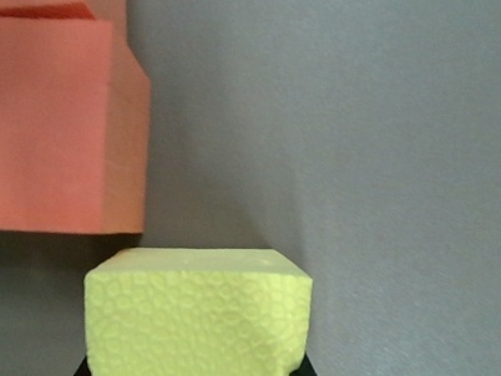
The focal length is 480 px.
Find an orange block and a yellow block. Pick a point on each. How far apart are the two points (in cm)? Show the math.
Orange block: at (25, 138), depth ≈ 13.4 cm
Yellow block: at (197, 331), depth ≈ 12.2 cm
Difference across the image ≈ 7.0 cm
Depth difference = 13.4 − 12.2 = 1.2 cm
Distance = √(difference across the image² + depth difference²) = √(7.0² + 1.2²) = 7.1 cm
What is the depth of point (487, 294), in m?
0.18
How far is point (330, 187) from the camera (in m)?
0.19
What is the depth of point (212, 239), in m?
0.19
